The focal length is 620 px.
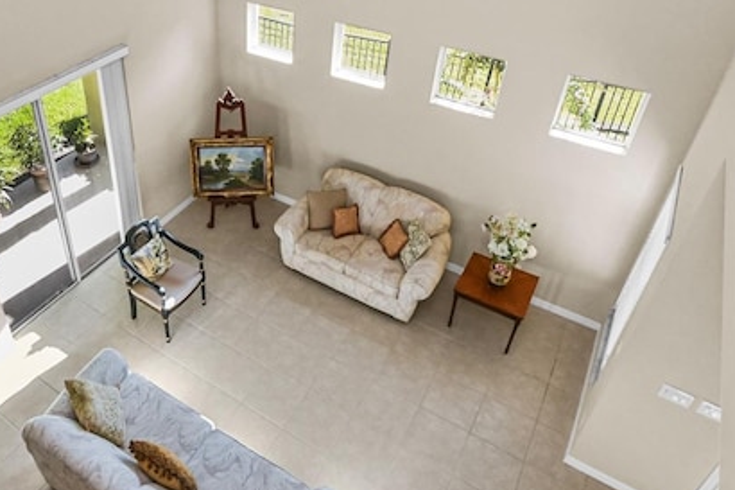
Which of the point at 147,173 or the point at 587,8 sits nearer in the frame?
the point at 587,8

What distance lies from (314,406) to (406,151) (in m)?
2.98

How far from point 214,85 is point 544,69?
4.06m

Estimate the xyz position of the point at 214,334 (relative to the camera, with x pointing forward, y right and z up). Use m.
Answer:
(6.56, -1.65, -0.96)

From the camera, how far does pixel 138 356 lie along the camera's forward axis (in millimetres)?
6235

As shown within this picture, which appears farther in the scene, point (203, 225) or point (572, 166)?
point (203, 225)

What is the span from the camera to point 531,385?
6588 mm

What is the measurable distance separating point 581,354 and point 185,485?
14.4 ft

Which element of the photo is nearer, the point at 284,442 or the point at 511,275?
the point at 284,442

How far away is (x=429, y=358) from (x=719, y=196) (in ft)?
11.1

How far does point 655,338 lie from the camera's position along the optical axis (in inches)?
189

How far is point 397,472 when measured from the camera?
5647 millimetres

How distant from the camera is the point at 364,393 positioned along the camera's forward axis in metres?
6.24

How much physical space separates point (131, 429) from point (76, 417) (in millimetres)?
482

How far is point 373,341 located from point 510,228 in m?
1.84

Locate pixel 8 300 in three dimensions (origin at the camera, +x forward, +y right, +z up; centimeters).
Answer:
(642, -393, -62)

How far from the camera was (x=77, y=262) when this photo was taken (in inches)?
273

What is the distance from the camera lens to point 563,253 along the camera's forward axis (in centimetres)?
700

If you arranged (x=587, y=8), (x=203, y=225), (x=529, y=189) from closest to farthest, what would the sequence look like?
(x=587, y=8) < (x=529, y=189) < (x=203, y=225)

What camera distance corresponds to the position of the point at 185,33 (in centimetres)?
685

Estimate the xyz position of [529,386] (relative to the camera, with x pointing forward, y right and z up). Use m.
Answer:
(6.57, 1.59, -1.41)

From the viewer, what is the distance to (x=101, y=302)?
6720 mm

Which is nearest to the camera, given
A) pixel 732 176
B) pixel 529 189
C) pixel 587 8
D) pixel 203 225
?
pixel 732 176
